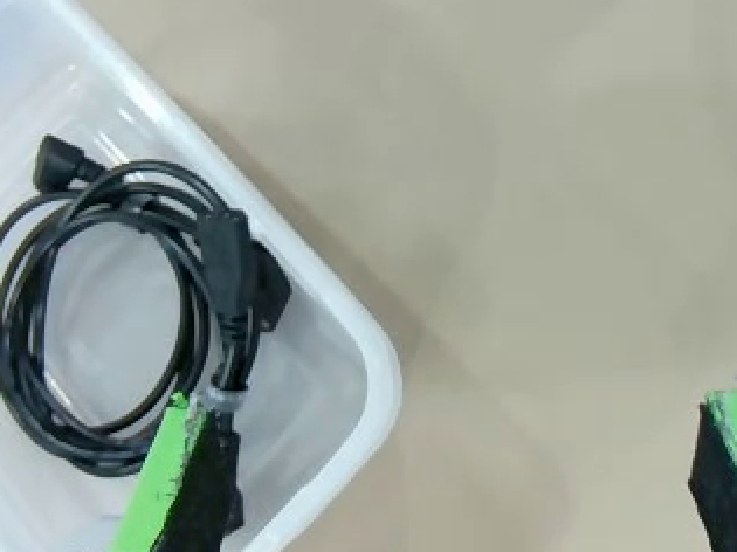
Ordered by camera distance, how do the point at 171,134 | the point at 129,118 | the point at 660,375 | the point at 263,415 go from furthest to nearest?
the point at 129,118 → the point at 263,415 → the point at 660,375 → the point at 171,134

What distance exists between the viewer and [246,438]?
44.9 centimetres

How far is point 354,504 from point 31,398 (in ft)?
0.613

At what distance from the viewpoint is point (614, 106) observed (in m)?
0.440

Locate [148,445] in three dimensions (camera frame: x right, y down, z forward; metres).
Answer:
(-0.116, 0.090, 0.433)

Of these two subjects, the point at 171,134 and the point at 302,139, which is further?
the point at 302,139

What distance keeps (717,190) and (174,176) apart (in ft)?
0.942

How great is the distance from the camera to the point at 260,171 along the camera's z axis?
0.478m

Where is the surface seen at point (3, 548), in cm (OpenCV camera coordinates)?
(-17.1, 12.8, 35.8)

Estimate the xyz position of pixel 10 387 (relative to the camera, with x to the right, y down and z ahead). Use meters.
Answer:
(-0.202, 0.065, 0.448)

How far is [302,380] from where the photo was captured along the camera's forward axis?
0.448 meters

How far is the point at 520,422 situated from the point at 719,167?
0.172 m

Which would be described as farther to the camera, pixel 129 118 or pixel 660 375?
pixel 129 118

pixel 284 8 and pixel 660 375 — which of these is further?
pixel 284 8

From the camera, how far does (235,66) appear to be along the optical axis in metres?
0.493

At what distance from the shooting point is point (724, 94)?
42.8cm

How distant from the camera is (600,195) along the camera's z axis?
43.5 cm

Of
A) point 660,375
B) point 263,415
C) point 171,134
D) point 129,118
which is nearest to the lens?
point 171,134

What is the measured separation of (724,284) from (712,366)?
4.3 centimetres

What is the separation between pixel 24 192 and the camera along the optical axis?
496 millimetres

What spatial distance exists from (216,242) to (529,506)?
8.08 inches

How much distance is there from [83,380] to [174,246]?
0.324 feet

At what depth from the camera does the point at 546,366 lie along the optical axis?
1.401ft
